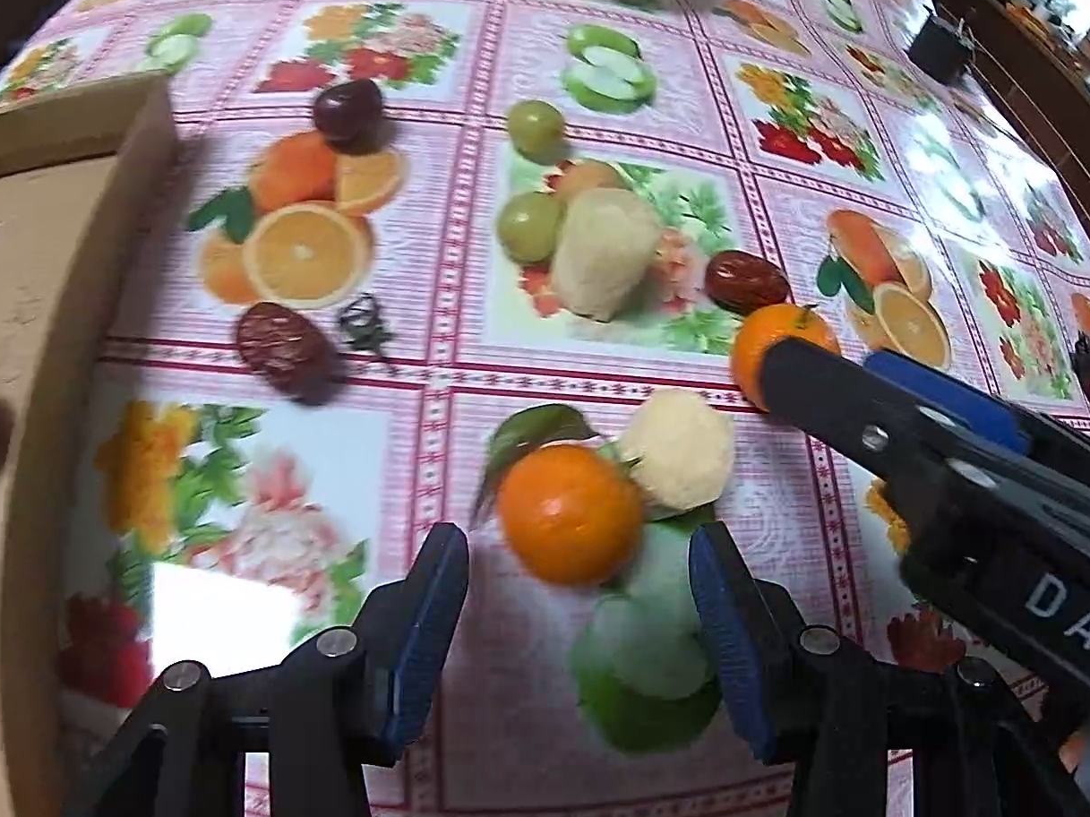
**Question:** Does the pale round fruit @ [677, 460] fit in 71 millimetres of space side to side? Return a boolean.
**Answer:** True

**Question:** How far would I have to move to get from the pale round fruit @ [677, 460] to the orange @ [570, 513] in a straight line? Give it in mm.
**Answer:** 32 millimetres

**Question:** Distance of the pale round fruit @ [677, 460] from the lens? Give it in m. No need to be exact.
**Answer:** 0.13 metres

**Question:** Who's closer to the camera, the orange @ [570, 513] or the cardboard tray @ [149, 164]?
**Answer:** The orange

